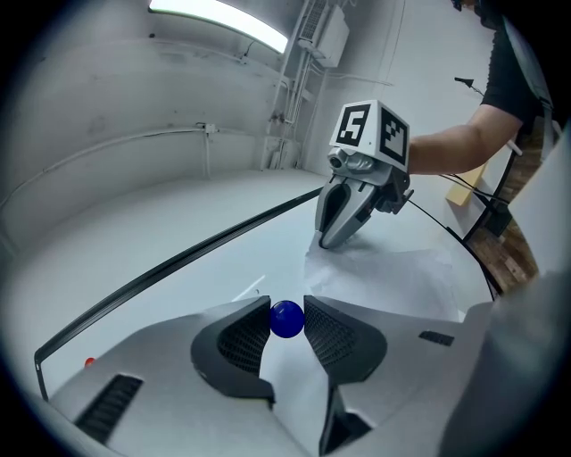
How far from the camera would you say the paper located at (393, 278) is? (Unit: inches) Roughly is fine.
7 inches
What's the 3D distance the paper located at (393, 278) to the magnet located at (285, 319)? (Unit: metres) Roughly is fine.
0.18 metres
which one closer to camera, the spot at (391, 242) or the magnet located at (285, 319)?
The magnet located at (285, 319)
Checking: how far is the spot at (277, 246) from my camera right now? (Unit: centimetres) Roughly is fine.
18 centimetres
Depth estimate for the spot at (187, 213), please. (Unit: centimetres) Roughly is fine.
78 centimetres
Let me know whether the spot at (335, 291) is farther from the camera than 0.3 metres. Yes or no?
No
